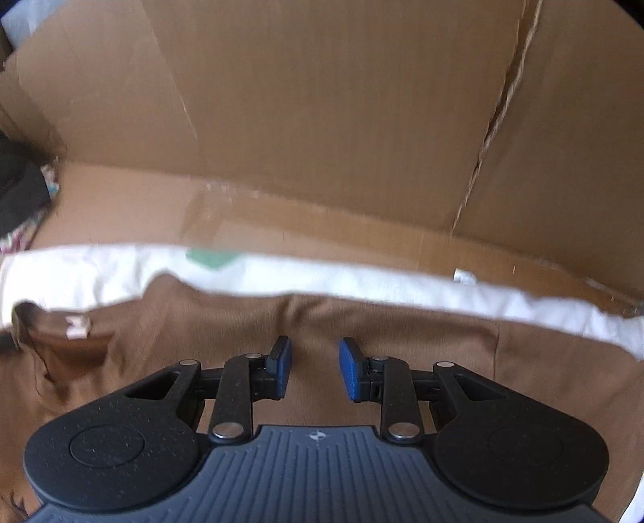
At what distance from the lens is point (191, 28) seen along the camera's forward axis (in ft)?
0.414

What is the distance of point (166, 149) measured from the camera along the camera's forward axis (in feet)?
0.816

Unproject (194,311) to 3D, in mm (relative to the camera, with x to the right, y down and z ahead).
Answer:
(-69, 25, 161)

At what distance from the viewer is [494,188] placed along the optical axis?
0.507 ft

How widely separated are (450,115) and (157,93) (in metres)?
0.211

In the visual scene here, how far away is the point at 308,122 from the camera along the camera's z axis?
6.76 inches

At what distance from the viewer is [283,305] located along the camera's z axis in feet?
0.545

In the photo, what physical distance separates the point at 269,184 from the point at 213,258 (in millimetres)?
78

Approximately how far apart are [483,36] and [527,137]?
2.20 inches

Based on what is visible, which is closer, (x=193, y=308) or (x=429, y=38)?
(x=429, y=38)

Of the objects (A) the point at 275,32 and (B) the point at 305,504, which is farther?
(A) the point at 275,32

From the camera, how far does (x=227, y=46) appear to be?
13.5 centimetres

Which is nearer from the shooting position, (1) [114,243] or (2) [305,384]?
(2) [305,384]

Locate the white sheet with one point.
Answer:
(362, 281)

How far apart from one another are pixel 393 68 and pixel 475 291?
0.447 feet

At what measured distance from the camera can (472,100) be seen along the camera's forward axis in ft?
0.367

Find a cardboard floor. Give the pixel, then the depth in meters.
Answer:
(322, 217), 0.232 meters

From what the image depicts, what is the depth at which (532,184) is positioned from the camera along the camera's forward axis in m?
0.135

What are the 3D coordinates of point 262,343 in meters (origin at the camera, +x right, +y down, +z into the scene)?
(-0.029, 0.042, 0.160)
